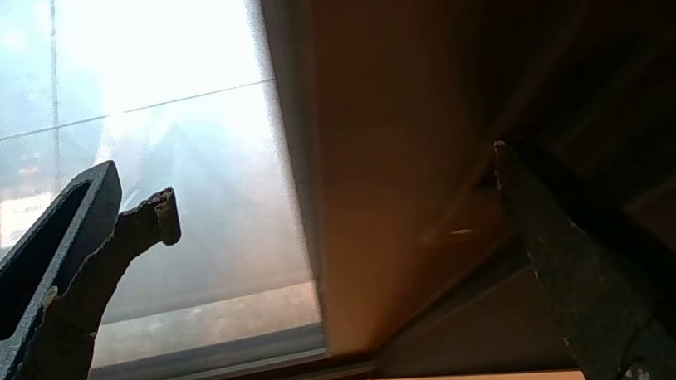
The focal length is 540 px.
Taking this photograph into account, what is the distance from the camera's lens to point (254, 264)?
1.307 metres

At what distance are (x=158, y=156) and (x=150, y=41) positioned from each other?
1.190 ft

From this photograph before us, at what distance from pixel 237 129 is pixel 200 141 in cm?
10.6

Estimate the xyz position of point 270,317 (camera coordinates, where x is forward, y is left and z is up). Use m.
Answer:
(1.261, 0.162, -0.302)

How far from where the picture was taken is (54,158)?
4.507ft

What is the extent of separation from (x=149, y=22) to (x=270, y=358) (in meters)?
1.004

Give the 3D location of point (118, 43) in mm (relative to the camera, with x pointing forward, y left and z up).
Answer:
(1488, 638, 426)

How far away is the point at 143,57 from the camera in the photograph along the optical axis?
1476 mm

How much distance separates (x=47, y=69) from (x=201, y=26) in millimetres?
463

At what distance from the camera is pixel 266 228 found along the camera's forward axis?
133.8 centimetres

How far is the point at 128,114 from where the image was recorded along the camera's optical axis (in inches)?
56.00

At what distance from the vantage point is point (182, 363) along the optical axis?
1.166m

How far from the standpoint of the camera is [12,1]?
4.995 ft

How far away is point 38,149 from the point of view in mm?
1380

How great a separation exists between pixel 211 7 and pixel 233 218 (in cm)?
64.6

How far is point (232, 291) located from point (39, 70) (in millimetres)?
866

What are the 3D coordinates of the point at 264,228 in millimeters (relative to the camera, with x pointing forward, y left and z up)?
(1338, 187, -98)

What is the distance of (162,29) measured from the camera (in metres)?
1.505
